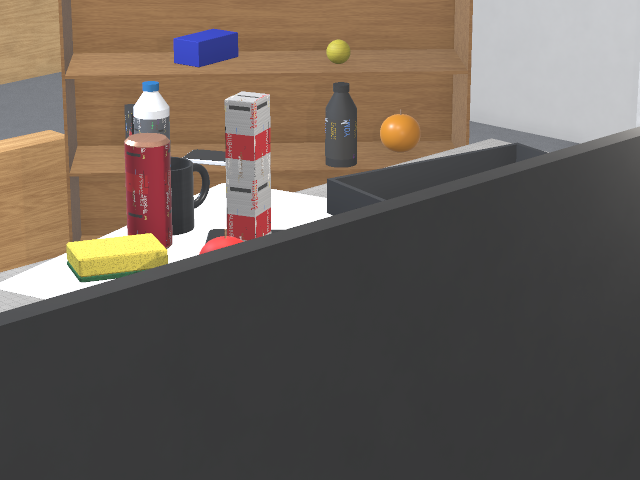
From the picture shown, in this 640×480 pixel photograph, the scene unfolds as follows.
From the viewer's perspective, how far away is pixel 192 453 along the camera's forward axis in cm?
122.3

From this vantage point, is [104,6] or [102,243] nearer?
[102,243]

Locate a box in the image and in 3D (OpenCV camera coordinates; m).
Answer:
(248, 165), at (-0.080, -0.084, 1.941)

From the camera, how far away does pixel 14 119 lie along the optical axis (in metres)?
5.677

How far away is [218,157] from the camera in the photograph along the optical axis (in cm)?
317.4

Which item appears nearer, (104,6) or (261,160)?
(261,160)

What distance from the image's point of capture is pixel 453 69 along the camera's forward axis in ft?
10.159

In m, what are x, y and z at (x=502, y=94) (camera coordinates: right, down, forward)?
(0.586, -0.467, 5.550)

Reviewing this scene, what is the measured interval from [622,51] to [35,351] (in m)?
4.299

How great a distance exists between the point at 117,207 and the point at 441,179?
3.895ft

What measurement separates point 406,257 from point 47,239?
2.140 metres

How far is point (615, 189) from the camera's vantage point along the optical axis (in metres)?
1.515

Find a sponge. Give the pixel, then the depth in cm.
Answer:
[114,256], 194.0 cm

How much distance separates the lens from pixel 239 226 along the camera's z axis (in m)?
1.968

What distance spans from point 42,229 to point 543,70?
2445 mm

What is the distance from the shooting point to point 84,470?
1.156m

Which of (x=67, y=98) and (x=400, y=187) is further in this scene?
(x=67, y=98)

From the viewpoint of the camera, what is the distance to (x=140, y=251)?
1.953m

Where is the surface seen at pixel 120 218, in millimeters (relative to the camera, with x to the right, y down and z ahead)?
(-384, -41, 3331)
